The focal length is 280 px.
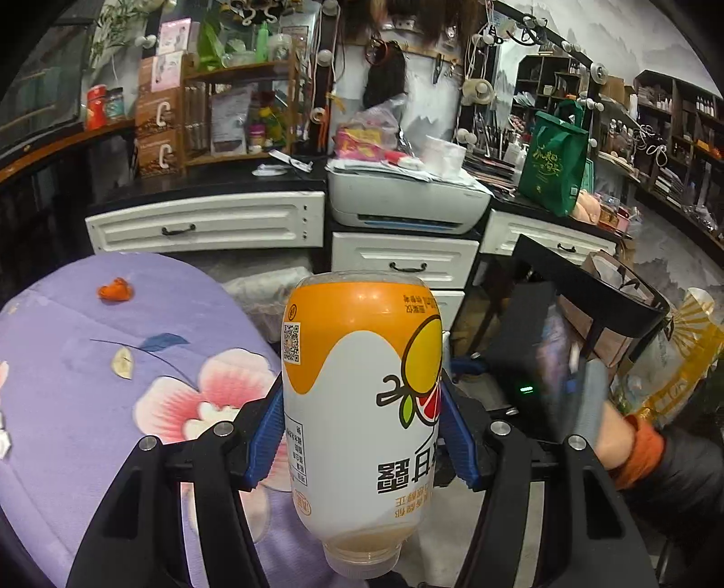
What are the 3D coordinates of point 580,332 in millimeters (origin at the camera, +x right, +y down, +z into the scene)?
(704, 91, 693)

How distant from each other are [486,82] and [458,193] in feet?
1.880

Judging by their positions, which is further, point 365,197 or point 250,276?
point 250,276

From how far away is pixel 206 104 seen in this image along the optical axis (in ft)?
2.119

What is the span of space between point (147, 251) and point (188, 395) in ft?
2.244

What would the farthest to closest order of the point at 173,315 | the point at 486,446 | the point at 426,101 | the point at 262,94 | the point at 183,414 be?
the point at 426,101 → the point at 262,94 → the point at 173,315 → the point at 183,414 → the point at 486,446

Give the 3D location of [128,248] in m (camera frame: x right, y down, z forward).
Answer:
(-0.698, -0.166, 0.600)

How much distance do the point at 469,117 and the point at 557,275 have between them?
0.691 m

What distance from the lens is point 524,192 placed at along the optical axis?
30.97 inches

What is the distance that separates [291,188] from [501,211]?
0.587 meters

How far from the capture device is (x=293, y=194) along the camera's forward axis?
1.998ft

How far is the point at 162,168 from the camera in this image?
2.292ft

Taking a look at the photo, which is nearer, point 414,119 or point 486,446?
point 486,446

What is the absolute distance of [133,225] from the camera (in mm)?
565

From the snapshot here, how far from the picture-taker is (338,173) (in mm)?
574

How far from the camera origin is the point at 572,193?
65.5 cm

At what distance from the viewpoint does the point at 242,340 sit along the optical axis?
0.815ft

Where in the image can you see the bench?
(68, 407)
